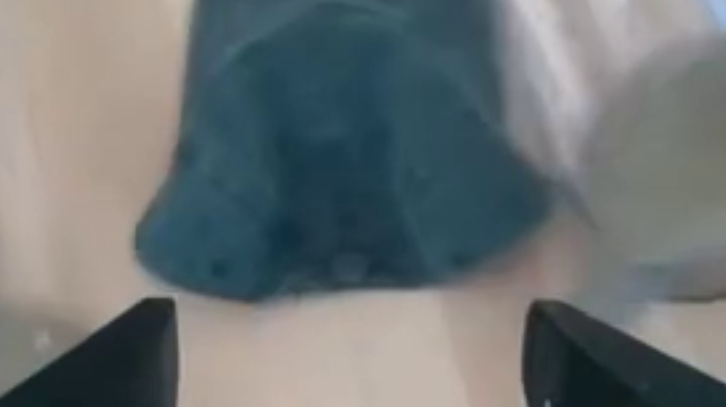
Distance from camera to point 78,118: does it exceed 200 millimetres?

yes

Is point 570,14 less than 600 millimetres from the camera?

yes

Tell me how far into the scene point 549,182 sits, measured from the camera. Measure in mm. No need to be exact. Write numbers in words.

four hundred fourteen millimetres

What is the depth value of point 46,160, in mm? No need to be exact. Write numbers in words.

four hundred fifty-six millimetres

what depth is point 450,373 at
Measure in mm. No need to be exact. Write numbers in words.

four hundred one millimetres

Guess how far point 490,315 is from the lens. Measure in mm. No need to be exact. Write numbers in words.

four hundred five millimetres

